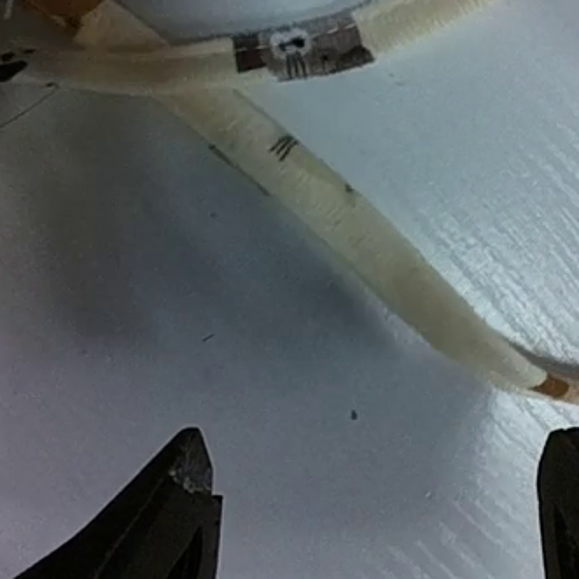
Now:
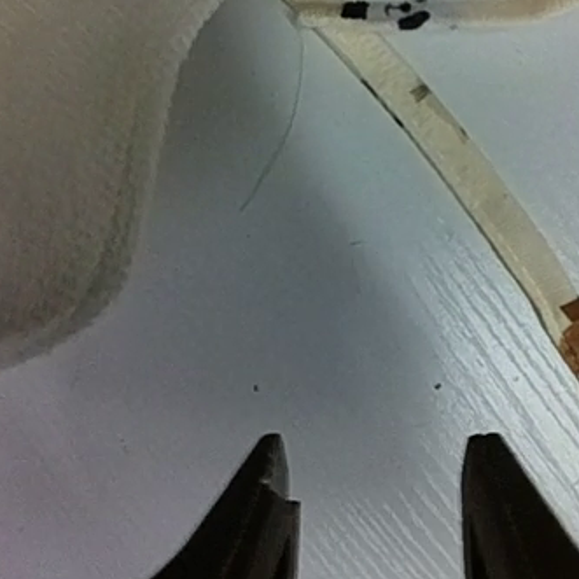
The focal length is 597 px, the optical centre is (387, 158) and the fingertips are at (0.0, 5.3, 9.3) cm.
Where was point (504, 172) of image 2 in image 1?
[413, 235]
